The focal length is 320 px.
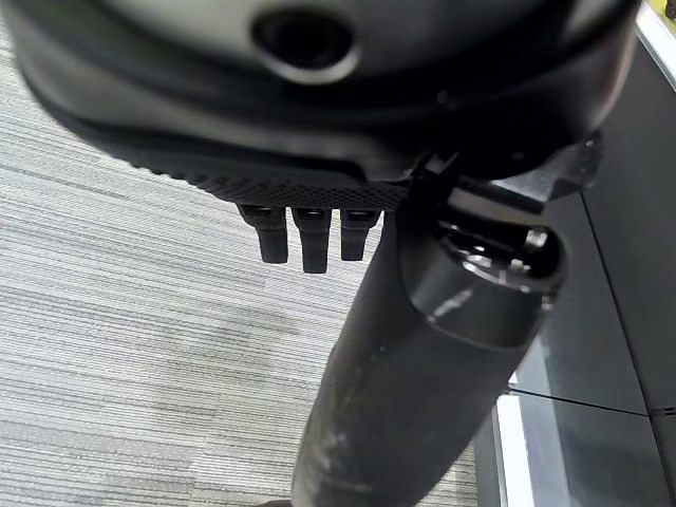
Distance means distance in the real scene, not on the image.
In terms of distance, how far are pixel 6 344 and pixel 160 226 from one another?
0.908 feet

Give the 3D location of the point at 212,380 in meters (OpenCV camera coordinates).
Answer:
(-0.229, 0.185, 0.520)

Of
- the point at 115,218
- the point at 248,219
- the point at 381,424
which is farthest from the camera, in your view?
the point at 115,218

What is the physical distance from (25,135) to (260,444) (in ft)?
2.302

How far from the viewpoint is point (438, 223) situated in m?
0.071

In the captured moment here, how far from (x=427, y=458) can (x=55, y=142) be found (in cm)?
82.0

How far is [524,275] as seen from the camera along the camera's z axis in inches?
2.54

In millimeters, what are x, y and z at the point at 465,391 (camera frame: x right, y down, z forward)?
(27, 30, 77)

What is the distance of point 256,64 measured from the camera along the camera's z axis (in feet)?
0.165

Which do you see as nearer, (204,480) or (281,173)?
(281,173)

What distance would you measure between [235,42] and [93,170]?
73.9 cm

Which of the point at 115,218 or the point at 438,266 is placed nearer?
the point at 438,266

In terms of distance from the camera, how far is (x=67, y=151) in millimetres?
593

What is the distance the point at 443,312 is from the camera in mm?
70

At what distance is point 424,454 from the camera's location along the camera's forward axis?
9.0 cm

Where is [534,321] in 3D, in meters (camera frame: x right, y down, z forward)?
(0.037, 0.011, 0.066)

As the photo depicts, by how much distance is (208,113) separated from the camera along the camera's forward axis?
56 millimetres

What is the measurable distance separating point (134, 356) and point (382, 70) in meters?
0.597

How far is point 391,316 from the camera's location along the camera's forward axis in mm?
79

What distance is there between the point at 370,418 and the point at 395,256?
0.049 meters

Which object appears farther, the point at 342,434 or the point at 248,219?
the point at 248,219

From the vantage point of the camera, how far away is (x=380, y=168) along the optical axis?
0.213 feet

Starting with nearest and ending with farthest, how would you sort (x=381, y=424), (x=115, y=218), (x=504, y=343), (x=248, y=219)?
(x=504, y=343) < (x=381, y=424) < (x=248, y=219) < (x=115, y=218)
